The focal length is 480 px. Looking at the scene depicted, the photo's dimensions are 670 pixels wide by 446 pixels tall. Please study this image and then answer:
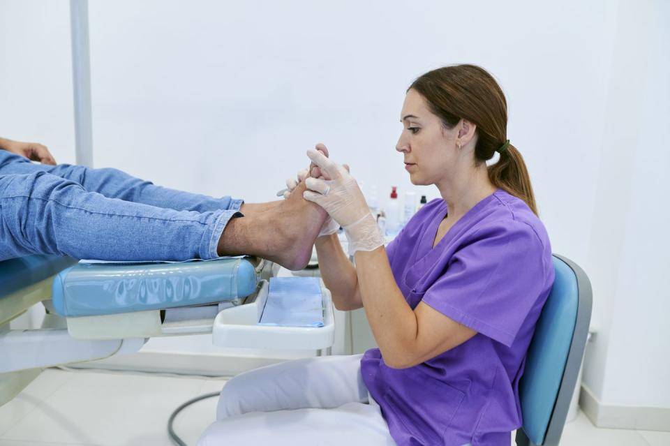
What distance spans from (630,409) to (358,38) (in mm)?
1716

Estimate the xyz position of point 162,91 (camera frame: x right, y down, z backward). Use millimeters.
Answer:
(-690, -526, -1929)

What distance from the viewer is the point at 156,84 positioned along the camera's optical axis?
192 cm

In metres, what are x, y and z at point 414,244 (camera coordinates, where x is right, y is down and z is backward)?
(0.19, 0.05, -1.13)

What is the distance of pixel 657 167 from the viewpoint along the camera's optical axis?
1621 millimetres

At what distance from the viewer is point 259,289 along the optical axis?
91 cm

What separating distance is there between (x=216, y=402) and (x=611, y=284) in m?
1.54

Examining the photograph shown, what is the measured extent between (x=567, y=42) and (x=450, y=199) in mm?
1197

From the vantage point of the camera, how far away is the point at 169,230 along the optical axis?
869 mm

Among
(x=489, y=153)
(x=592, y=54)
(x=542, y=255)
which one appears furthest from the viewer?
(x=592, y=54)

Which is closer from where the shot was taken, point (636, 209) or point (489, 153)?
point (489, 153)

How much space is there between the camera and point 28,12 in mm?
1907

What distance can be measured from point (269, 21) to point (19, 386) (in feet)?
4.86

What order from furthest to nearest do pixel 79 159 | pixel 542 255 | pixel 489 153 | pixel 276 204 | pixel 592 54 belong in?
pixel 592 54 > pixel 79 159 > pixel 276 204 > pixel 489 153 > pixel 542 255

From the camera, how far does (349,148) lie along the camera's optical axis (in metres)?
1.95

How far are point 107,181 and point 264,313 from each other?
2.17ft

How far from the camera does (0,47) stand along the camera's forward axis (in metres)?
1.95

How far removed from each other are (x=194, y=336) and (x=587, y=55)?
195 centimetres

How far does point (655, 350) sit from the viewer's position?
5.64 ft

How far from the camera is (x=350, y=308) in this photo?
1179 millimetres

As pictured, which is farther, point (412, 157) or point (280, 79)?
point (280, 79)

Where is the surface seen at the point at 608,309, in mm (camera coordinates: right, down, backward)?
(991, 314, -1745)

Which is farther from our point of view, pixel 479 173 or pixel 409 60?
pixel 409 60
